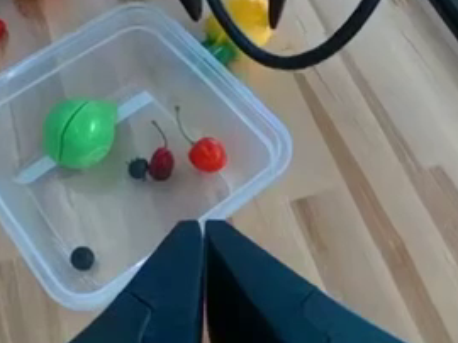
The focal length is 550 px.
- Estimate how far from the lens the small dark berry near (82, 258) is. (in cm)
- 36 centimeters.
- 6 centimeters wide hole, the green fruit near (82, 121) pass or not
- Yes.
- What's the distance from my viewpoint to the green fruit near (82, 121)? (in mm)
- 375 millimeters.
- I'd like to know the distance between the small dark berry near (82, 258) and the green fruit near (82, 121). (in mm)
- 92 millimeters.
